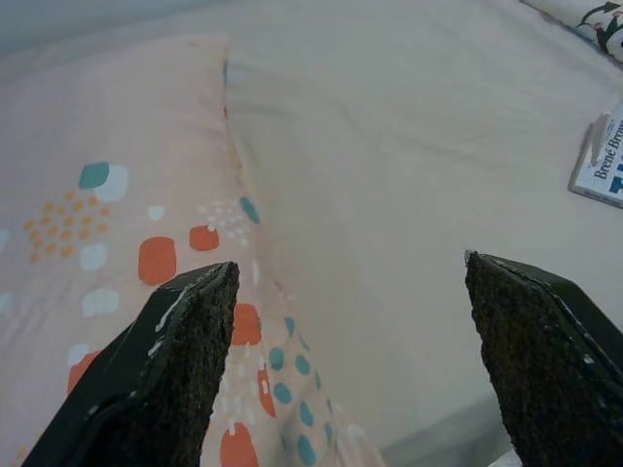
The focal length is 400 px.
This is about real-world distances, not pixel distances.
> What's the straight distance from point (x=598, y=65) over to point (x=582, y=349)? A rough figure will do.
29 inches
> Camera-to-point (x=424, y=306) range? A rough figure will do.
16 inches
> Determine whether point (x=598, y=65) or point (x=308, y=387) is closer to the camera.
point (x=308, y=387)
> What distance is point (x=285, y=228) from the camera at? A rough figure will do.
18 inches
